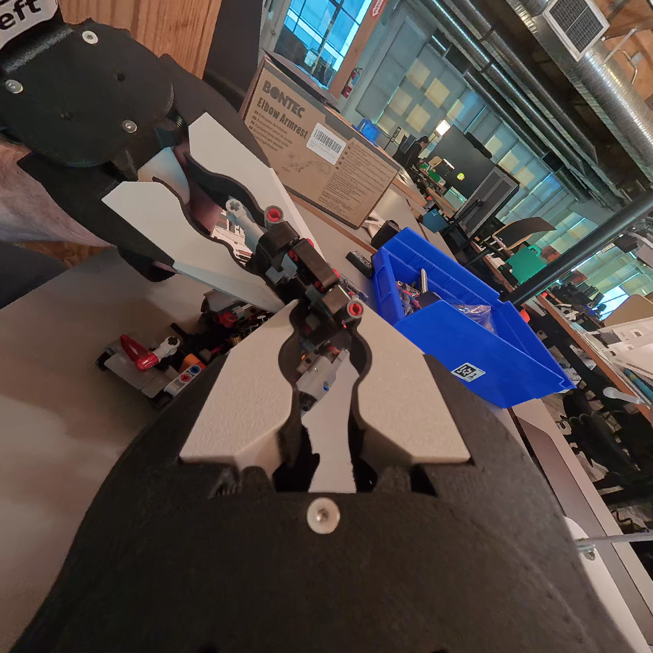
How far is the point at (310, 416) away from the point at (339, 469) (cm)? I get 4.7 cm.
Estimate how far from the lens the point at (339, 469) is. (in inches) It's about 8.6 in away.
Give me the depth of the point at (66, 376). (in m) Estimated at 0.159 m.
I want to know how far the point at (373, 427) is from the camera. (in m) Depth: 0.070 m.
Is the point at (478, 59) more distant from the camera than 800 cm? no
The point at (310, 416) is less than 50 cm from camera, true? yes
